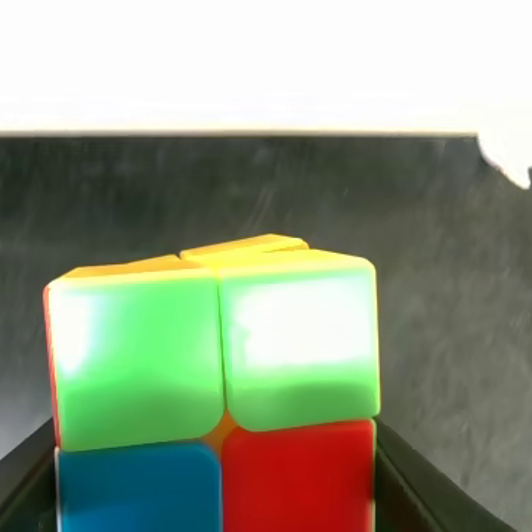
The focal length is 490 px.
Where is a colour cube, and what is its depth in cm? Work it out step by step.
Position in the image: (215, 340)
Endpoints: (52, 383), (379, 383)
Size in pixels = 379 - 52 = 327 px
Physical size ≈ 5.3 cm
Distance from the camera = focal length × physical size / size in pixels = 490 × 5.3 / 327 = 7.9 cm
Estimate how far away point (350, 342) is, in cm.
8.0
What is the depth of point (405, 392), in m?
0.278
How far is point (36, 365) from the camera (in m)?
0.231
